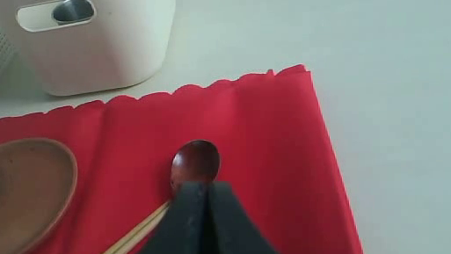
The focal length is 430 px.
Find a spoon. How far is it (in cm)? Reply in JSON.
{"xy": [197, 159], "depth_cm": 35.8}
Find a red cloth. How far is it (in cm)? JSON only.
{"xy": [263, 121], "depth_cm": 38.2}
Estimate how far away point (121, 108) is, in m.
0.45
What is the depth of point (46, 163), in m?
0.40
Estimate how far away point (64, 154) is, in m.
0.40
